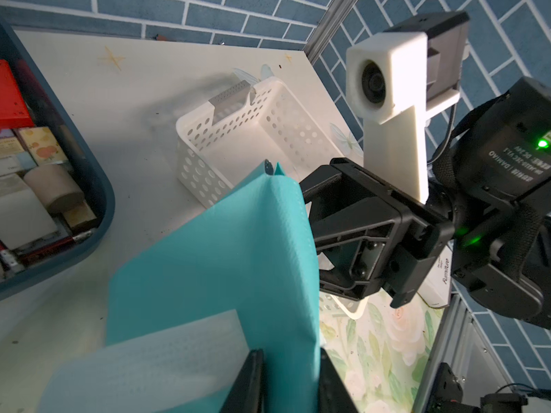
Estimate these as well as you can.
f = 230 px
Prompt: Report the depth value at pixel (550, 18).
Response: approximately 38.2 cm

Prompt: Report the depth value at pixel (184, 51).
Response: approximately 40.9 cm

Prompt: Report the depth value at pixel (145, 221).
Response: approximately 27.7 cm

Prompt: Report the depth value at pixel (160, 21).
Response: approximately 39.2 cm

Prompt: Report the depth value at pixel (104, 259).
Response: approximately 24.4 cm

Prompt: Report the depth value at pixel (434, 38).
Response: approximately 10.7 cm

